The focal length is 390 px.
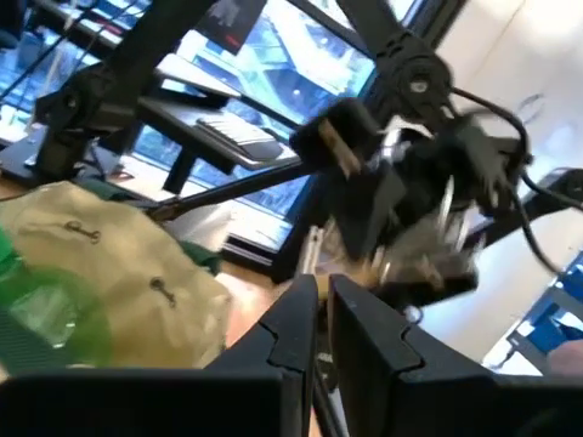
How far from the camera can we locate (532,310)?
3303 mm

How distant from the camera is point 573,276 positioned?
3227mm

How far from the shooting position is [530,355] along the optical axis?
3327 millimetres

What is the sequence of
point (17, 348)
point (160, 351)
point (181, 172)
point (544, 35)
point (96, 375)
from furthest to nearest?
point (544, 35)
point (181, 172)
point (160, 351)
point (17, 348)
point (96, 375)

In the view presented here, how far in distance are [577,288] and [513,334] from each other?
2.053 ft

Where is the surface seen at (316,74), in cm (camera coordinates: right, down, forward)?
(20.1, -117.4, 321.9)

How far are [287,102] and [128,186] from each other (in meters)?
2.835

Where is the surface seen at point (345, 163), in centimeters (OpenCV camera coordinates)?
(4.2, -4.3, 30.9)

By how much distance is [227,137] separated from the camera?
1044mm

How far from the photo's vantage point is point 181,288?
10.32 inches

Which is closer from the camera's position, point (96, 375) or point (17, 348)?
point (96, 375)

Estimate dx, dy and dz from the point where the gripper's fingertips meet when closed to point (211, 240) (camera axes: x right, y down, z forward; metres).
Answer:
(-0.063, -0.004, 0.164)

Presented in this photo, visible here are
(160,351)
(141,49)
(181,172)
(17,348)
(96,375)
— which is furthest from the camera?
(181,172)

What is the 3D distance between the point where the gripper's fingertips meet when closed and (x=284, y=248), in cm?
52.5

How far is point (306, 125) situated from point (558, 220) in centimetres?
327.5

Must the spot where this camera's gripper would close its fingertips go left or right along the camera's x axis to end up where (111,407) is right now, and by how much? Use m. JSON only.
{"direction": "left", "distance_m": 0.024}

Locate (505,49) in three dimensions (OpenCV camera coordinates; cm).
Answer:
(154.7, -122.4, 286.2)

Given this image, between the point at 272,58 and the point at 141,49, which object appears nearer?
the point at 141,49

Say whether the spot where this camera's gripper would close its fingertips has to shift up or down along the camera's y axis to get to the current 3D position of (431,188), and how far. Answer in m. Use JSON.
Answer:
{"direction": "up", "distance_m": 0.045}

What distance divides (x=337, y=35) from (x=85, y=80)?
9.837 ft

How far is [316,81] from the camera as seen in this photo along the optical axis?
323.9 centimetres

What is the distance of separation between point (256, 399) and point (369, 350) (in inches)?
1.48

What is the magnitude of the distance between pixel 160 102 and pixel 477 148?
92.3cm

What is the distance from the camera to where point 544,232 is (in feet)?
9.735

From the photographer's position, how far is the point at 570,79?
2.866m

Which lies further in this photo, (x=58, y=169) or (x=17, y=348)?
(x=58, y=169)

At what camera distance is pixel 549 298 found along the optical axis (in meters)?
3.287
